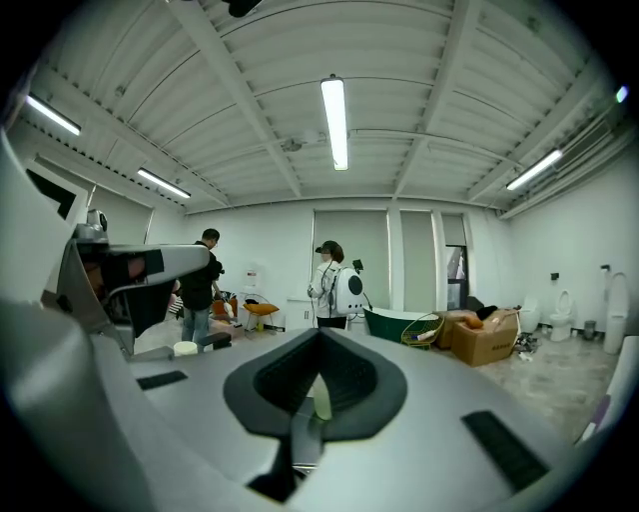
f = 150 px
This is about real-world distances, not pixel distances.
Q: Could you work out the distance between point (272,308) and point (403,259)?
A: 255.7 cm
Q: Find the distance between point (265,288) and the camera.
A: 291.3 cm
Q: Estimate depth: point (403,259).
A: 263.5 cm
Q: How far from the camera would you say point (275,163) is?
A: 216.1 cm
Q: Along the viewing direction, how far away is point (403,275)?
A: 253.5 cm
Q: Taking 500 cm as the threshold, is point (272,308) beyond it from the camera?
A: no
